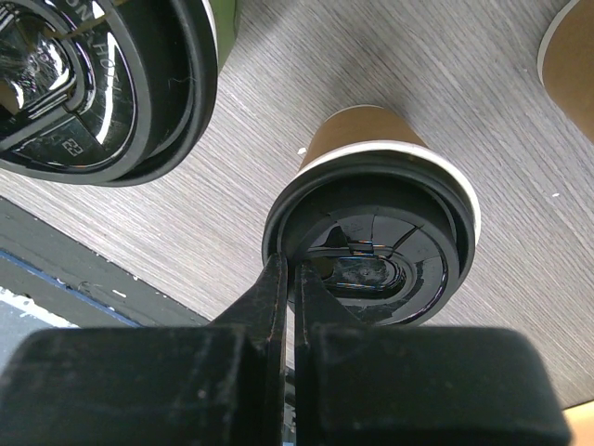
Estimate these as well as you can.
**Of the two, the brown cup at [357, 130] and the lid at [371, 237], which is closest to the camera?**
The lid is the nearer one.

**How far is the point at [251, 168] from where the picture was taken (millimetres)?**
About 247 mm.

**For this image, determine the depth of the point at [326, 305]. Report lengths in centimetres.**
It's 9.3 cm away.

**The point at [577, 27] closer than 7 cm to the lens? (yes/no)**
no

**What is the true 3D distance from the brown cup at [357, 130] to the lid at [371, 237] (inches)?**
My estimate is 2.0 in.

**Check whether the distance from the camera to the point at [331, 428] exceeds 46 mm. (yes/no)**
no

